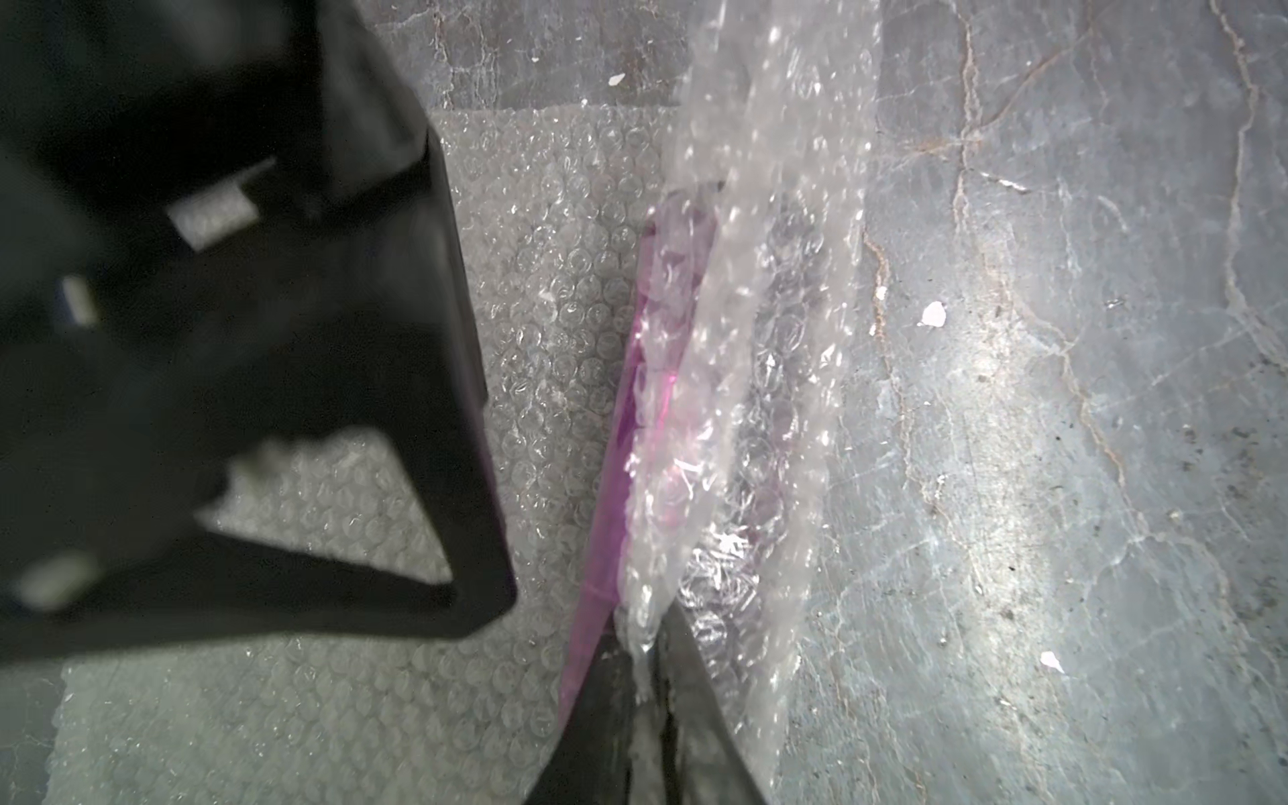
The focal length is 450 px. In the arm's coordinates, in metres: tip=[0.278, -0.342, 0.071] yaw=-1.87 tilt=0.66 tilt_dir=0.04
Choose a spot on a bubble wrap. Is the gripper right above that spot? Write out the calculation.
Bubble wrap: pixel (275, 719)
Spot straight below the gripper: (642, 641)
Error right in the picture ≈ -0.163 m
Error up in the picture ≈ -0.060 m
Picture right, in the arm's axes = (cos(yaw), sin(yaw)) = (cos(-1.87), sin(-1.87)) = (-0.295, -0.956)
Picture up, in the arm's axes = (-sin(yaw), cos(yaw)) = (0.956, -0.295)
Move = error right * picture right + error up * picture up = -0.163 * (-0.295, -0.956) + (-0.060) * (0.956, -0.295) = (-0.009, 0.174) m
New position = tip + move = (0.278, -0.342) + (-0.009, 0.174) = (0.269, -0.168) m
Length of the move = sqrt((-0.009)^2 + 0.174^2) = 0.174 m
Lined up (within 0.02 m)? 0.174 >= 0.02, so no
